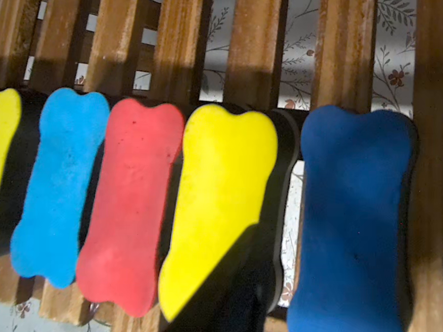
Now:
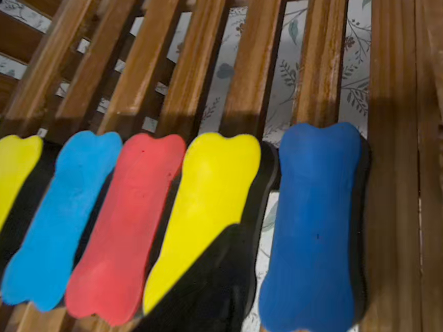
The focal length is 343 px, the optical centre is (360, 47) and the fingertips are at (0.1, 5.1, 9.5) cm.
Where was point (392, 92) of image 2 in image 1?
out of view
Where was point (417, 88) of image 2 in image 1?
out of view
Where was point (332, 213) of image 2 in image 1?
[373, 229]
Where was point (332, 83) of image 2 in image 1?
[364, 37]
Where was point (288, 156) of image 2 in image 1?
[313, 146]
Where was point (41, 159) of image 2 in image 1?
[23, 118]
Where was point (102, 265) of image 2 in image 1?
[109, 251]
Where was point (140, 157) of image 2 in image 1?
[132, 130]
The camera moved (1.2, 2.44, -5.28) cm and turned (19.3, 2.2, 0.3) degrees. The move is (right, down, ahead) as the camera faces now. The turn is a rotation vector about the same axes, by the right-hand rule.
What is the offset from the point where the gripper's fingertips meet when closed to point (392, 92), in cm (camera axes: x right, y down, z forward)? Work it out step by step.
In image 1: out of view, so can't triangulate
Depth ≈ 17.4 cm
Right of the camera ≈ 1.6 cm
Down from the camera ≈ 2.1 cm
Offset = (right, down, depth) − fingertips = (1.6, 2.1, 17.4) − (0.1, 5.1, 9.5) = (1.5, -3.0, 7.9) cm
Between the fingers? no
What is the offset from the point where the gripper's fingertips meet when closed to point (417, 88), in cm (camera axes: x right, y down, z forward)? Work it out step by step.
In image 1: out of view, so can't triangulate
Depth ≈ 17.2 cm
Right of the camera ≈ 2.9 cm
Down from the camera ≈ 1.9 cm
Offset = (right, down, depth) − fingertips = (2.9, 1.9, 17.2) − (0.1, 5.1, 9.5) = (2.8, -3.2, 7.7) cm
Between the fingers? no
